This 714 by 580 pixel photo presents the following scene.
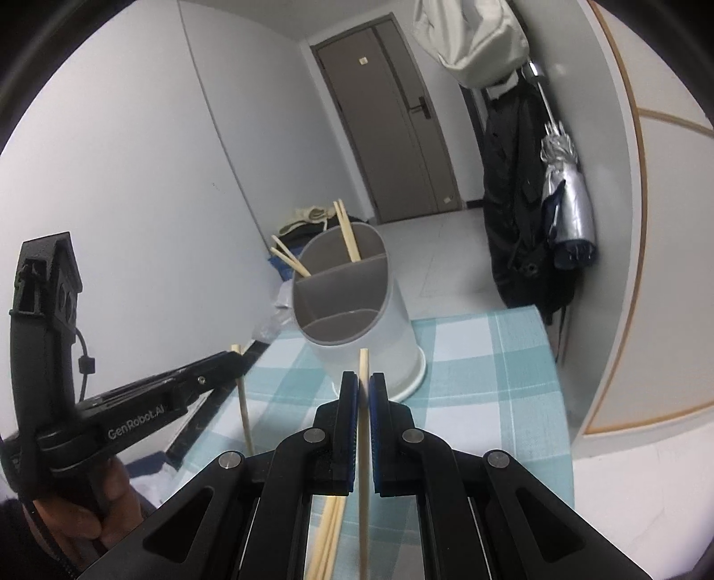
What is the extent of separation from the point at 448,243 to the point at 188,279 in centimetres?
151.8

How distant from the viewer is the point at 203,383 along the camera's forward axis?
134mm

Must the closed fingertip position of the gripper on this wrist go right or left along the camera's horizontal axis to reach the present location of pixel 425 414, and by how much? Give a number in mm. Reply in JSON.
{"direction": "right", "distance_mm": 60}

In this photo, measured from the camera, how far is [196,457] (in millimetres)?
282

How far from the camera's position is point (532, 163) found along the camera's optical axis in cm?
32.6

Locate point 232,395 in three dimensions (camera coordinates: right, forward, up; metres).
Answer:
(-0.208, 0.382, -0.134)

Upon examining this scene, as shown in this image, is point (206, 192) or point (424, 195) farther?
point (424, 195)

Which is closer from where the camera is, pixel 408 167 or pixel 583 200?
pixel 583 200

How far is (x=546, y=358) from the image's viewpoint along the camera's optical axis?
0.25 meters

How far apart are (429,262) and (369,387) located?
5.020 ft

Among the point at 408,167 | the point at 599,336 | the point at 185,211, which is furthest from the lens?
the point at 408,167

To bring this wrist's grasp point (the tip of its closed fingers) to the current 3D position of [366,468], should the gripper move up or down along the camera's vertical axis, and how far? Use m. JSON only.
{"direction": "down", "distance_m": 0.035}

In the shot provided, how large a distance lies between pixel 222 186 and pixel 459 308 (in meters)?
1.25

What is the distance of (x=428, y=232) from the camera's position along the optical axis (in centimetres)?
203.4

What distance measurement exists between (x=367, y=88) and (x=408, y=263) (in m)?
1.70

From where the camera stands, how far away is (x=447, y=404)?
0.858 feet

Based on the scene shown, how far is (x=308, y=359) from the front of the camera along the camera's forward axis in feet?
1.35

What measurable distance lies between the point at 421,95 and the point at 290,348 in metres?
2.36

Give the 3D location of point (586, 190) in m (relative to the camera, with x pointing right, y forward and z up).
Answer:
(0.326, 0.278, 0.176)

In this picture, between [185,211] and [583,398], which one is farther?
[185,211]

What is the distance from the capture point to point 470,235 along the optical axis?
172.0cm

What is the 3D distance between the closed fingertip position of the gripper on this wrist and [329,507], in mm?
158

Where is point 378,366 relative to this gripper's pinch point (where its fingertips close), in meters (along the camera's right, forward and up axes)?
(0.012, 0.127, -0.018)

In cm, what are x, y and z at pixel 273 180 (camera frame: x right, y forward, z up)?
(-55.1, 146.6, 78.0)

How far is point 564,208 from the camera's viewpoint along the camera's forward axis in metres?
0.29

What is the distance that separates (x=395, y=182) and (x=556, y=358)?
2.23 m

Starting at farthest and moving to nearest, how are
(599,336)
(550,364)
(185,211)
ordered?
1. (185,211)
2. (599,336)
3. (550,364)
